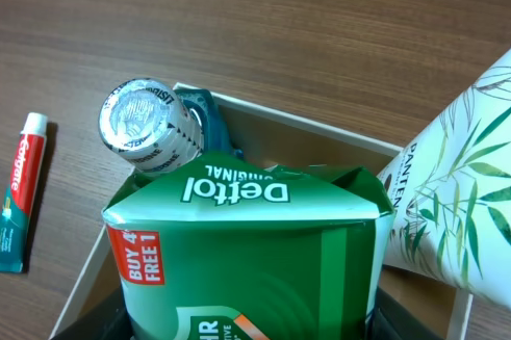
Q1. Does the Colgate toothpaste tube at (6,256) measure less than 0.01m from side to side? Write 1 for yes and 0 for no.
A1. 0

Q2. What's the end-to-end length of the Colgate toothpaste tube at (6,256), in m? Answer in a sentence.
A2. Taking its longest dimension, the Colgate toothpaste tube at (6,256) measures about 0.144m.

